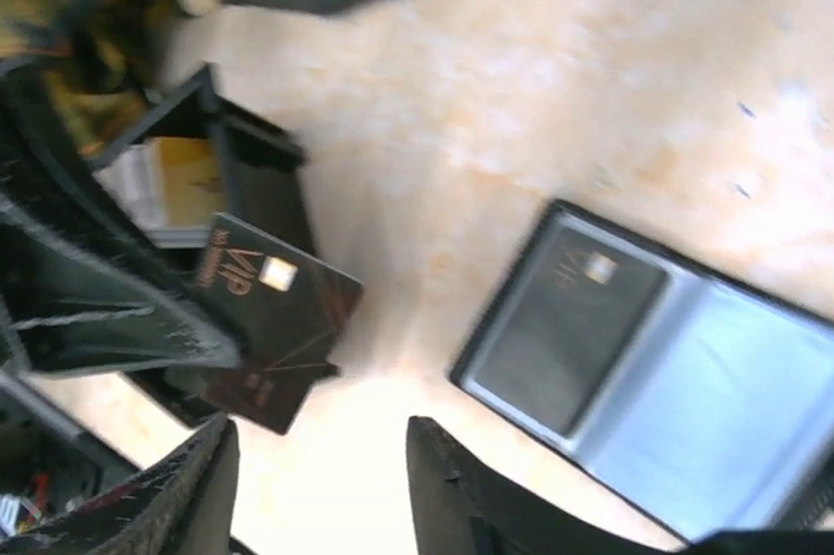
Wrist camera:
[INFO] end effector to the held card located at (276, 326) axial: 0.06 m.
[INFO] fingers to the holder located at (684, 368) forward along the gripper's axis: 0.07 m.
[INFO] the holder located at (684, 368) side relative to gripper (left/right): Right.
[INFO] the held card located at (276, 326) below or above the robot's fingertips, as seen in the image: Above.
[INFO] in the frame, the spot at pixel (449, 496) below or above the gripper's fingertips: Below.
